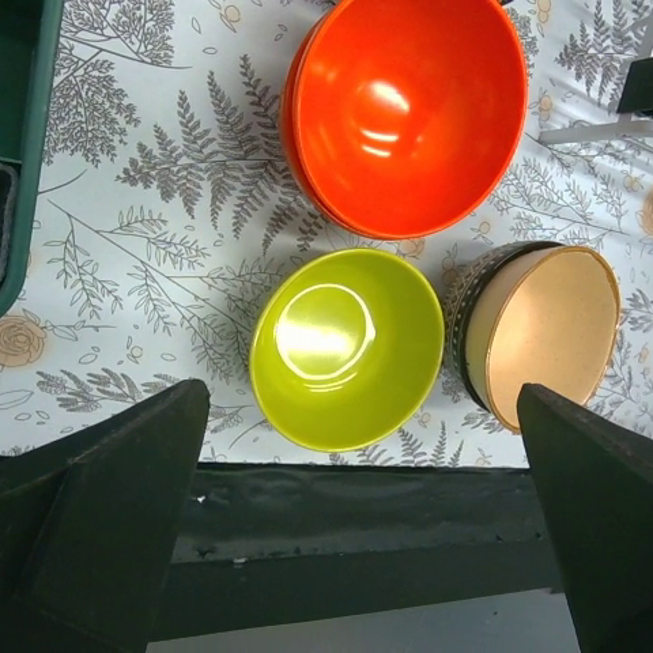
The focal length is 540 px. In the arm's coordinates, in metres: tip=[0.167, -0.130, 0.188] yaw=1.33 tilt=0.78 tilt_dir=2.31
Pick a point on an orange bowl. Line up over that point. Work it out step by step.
Orange bowl: at (411, 91)
Spot straight below the gripper: (214, 293)
Offset right in the image: about 0.087 m
Offset up in the image: about 0.102 m
Image right, in the arm's axes = (cos(yaw), sin(yaw)) = (cos(1.33), sin(1.33)) = (0.238, 0.971)
Image up, in the arm's axes = (-sin(yaw), cos(yaw)) = (-0.971, 0.238)
Move = offset right * image right + offset up * image up = 0.087 * (0.238, 0.971) + 0.102 * (-0.971, 0.238) = (-0.078, 0.109) m
Target = tip + move = (0.167, -0.130) + (-0.078, 0.109) = (0.089, -0.021) m
Distance to move = sqrt((-0.078)^2 + 0.109^2) = 0.134 m
Lined up to begin with (within 0.02 m)? 0.134 >= 0.02, so no
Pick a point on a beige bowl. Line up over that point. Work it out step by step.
Beige bowl: at (544, 320)
Spot straight below the gripper: (214, 293)
Offset right in the image: about 0.207 m
Offset up in the image: about -0.029 m
Image right, in the arm's axes = (cos(yaw), sin(yaw)) = (cos(1.33), sin(1.33)) = (0.238, 0.971)
Image up, in the arm's axes = (-sin(yaw), cos(yaw)) = (-0.971, 0.238)
Move = offset right * image right + offset up * image up = 0.207 * (0.238, 0.971) + (-0.029) * (-0.971, 0.238) = (0.077, 0.194) m
Target = tip + move = (0.167, -0.130) + (0.077, 0.194) = (0.244, 0.064) m
Distance to move = sqrt(0.077^2 + 0.194^2) = 0.209 m
Lined up to begin with (within 0.02 m)? 0.209 >= 0.02, so no
